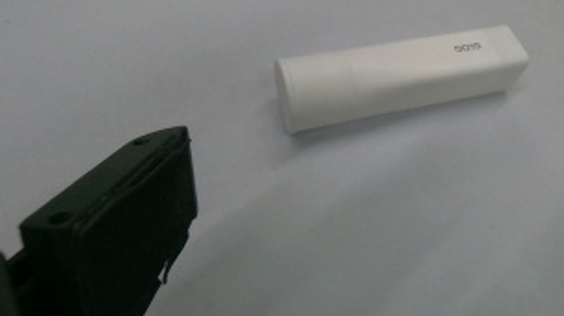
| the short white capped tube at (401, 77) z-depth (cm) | 14 |
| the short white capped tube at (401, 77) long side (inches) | 4 |
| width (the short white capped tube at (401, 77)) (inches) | 1 |
